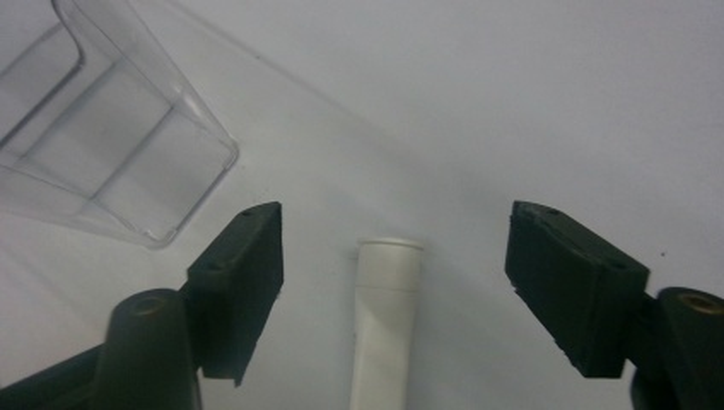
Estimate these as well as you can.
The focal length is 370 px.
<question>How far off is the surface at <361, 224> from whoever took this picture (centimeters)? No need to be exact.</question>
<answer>17 centimetres</answer>
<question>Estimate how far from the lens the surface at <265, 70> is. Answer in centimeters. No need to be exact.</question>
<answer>19 centimetres</answer>
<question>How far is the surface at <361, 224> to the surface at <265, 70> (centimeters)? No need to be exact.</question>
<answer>9 centimetres</answer>
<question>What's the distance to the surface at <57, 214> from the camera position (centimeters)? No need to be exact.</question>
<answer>17 centimetres</answer>
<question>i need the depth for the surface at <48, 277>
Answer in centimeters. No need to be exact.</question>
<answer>16 centimetres</answer>
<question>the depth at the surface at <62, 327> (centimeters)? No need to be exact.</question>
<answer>15 centimetres</answer>
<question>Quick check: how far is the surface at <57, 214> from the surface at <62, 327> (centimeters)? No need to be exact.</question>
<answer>5 centimetres</answer>
